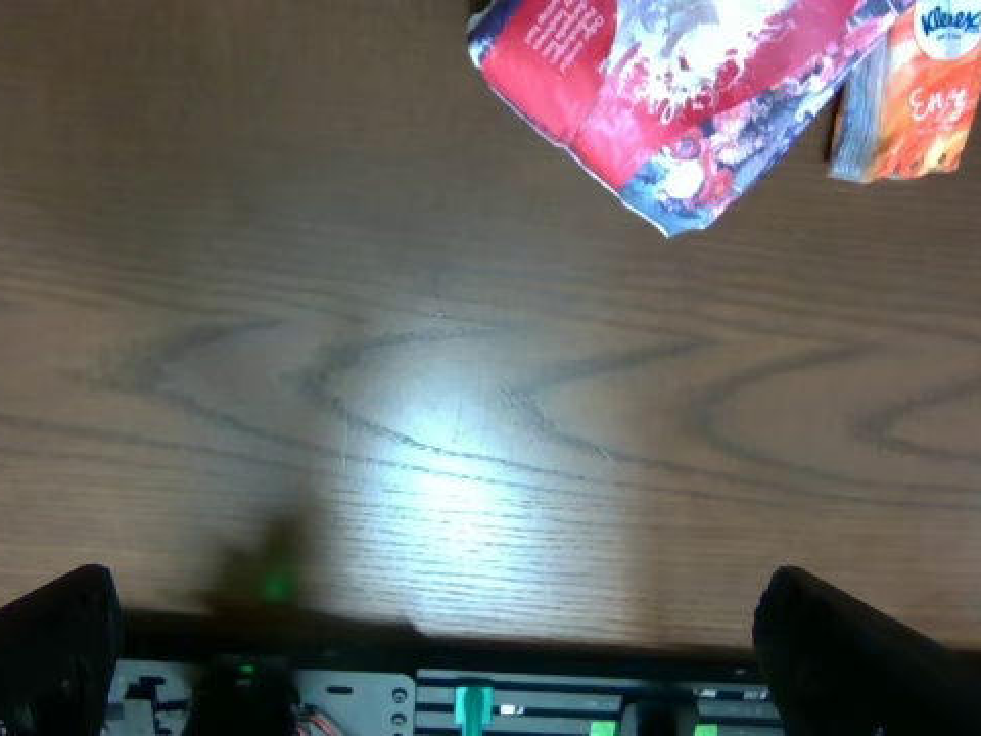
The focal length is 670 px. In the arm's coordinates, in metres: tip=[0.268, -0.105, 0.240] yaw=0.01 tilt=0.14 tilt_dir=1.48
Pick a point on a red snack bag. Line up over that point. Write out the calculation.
Red snack bag: at (675, 93)
Going straight down, the gripper lands at: (426, 278)
Offset right in the picture ~ 0.094 m
Offset up in the picture ~ 0.084 m
Picture right, in the arm's axes = (cos(yaw), sin(yaw)) = (cos(0.01), sin(0.01)) = (1.000, 0.010)
Picture up, in the arm's axes = (-sin(yaw), cos(yaw)) = (-0.010, 1.000)
Move = offset right * picture right + offset up * picture up = 0.094 * (1.000, 0.010) + 0.084 * (-0.010, 1.000) = (0.093, 0.085) m
Goal = tip + move = (0.268, -0.105) + (0.093, 0.085) = (0.361, -0.020) m
Length of the move = sqrt(0.093**2 + 0.085**2) = 0.126 m
Lined up before the move (within 0.02 m)? 0.126 >= 0.02, so no
